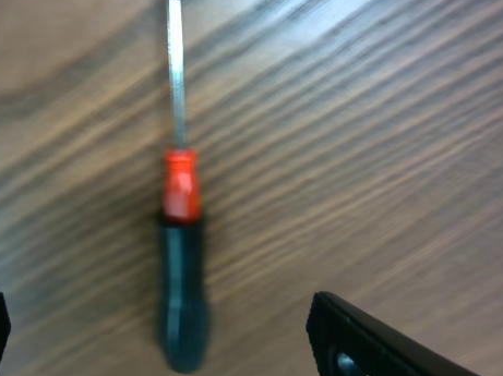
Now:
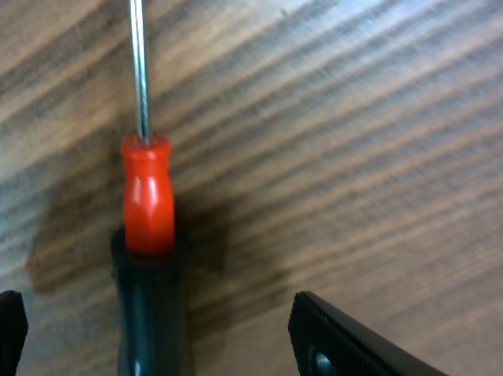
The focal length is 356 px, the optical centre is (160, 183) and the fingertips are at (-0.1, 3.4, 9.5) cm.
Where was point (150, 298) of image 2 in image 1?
[185, 243]
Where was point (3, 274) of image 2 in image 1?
[72, 254]
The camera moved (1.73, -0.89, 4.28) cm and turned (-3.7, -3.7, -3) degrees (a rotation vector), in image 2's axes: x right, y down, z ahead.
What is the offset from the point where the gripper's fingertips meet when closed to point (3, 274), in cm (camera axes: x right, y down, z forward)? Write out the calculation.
In image 1: (72, 254)
Lens distortion: small
Without the rotation = (72, 254) rotated by (3.7, 3.7, 3) degrees = (94, 226)
Disparity in x = 94 - 3 = 91 px
Pixels from centre = 94 - 160 = -66 px
Depth = (focal length × move right - pixels from centre × move ahead) / disparity = (356 × 1.73 - (-66) × 4.28) / 91 = (615.88 - (-282.48)) / 91 = 898.36 / 91 = 9.9 cm
Right of the camera = (x - centre x) × depth / focal length = (3 - 160) × 9.9 / 356 = -4.4 cm
Down from the camera = (y - centre y) × depth / focal length = (274 - 183) × 9.9 / 356 = 2.5 cm
From the fingertips = (right, down, depth) - fingertips = (-4.4, 2.5, 9.9) - (-0.1, 3.4, 9.5) = (-4.3, -0.9, 0.4) cm
Between the fingers? maybe
